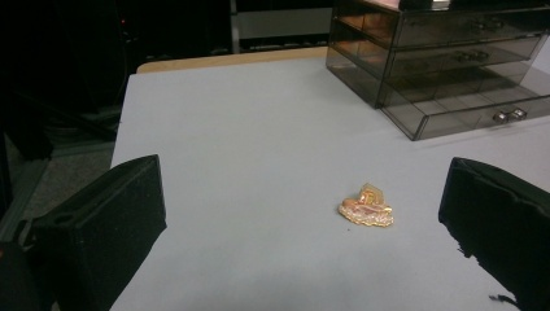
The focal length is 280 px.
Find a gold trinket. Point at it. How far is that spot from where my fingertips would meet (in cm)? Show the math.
Where the fingertips would meet: pixel (299, 174), depth ≈ 11.4 cm
Gold trinket: pixel (366, 209), depth ≈ 20.9 cm
Forward = object depth - fingertip depth = 20.9 - 11.4 = 9.5 cm
Right of the fingertips ≈ 5.8 cm
Down from the fingertips ≈ 3.2 cm
Total distance = √(forward² + right² + down²) = √(9.5² + 5.8² + 3.2²) = 11.6 cm
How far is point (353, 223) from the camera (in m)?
0.208
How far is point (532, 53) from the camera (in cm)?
35.7
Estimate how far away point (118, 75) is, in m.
1.300
